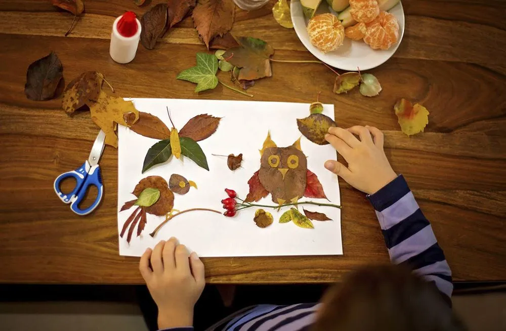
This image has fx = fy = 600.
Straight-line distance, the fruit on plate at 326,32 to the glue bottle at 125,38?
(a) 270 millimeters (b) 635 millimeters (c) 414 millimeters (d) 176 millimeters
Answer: a
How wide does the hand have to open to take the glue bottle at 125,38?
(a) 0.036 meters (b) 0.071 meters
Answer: a
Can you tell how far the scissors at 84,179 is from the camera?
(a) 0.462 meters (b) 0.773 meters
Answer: b
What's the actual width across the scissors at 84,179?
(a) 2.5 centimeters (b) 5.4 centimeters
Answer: b
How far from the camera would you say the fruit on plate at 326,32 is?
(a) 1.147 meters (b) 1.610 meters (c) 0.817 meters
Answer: c
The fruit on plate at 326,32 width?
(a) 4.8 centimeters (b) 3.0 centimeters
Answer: a
